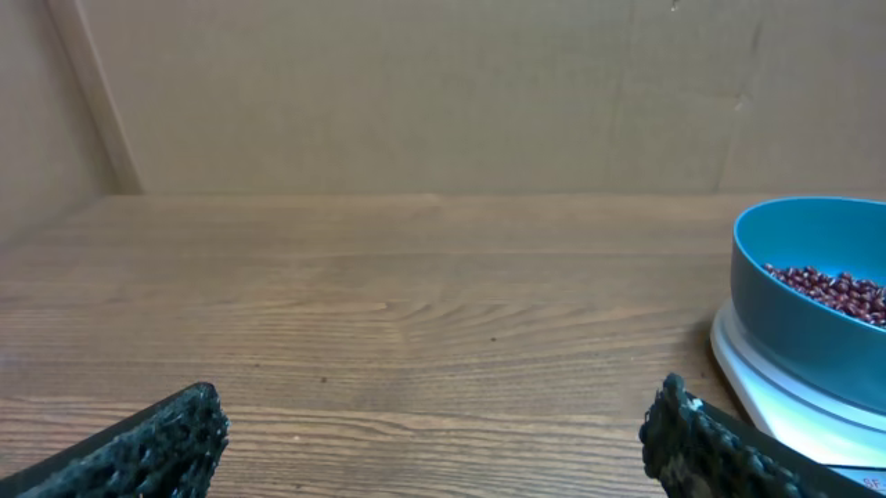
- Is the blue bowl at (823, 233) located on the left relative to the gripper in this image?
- No
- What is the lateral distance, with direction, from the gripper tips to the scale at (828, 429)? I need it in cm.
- Right by 21.6 cm
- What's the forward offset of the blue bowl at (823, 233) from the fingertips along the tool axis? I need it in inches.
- 9.2 in
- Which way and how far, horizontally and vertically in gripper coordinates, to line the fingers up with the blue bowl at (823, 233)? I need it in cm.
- Right by 28.2 cm and down by 6.2 cm
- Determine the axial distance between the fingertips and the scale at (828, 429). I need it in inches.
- 4.3 in
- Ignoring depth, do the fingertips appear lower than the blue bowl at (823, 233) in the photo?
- Yes
